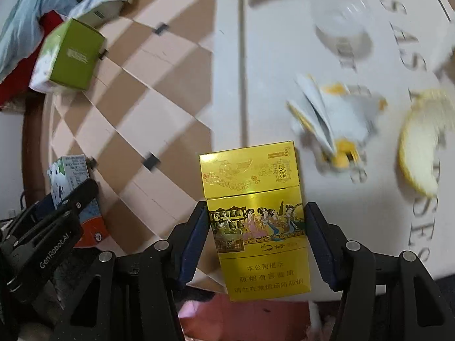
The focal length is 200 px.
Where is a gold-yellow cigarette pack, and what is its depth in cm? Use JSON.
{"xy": [254, 226], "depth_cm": 11.0}
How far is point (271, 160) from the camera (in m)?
0.114
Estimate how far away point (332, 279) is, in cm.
6.4
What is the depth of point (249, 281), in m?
0.106
